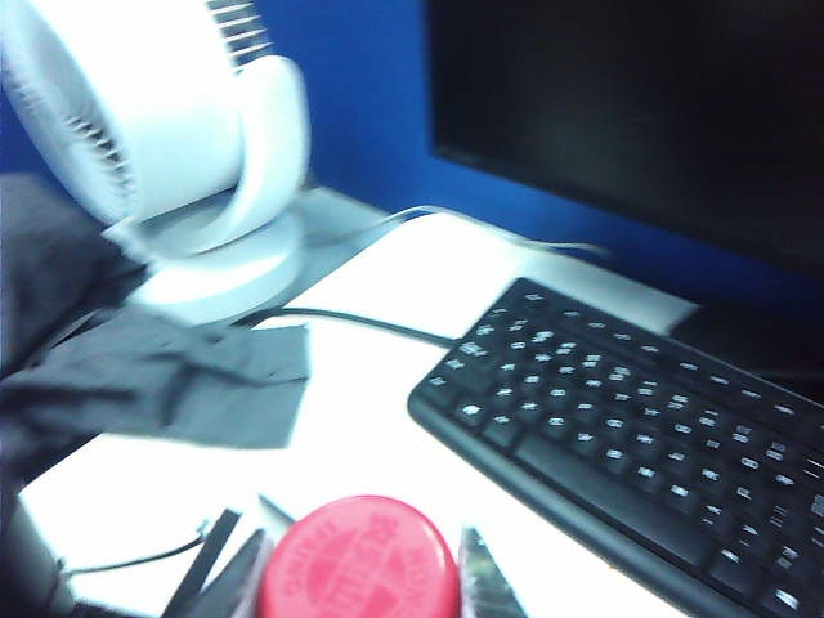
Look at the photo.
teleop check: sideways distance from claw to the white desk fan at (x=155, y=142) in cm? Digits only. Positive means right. -18.7
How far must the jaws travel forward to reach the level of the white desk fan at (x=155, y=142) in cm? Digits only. 35.2
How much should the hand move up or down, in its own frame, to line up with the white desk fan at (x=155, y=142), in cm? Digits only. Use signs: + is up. -3.7
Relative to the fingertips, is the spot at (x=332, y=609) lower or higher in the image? lower
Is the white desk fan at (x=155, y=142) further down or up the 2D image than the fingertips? up
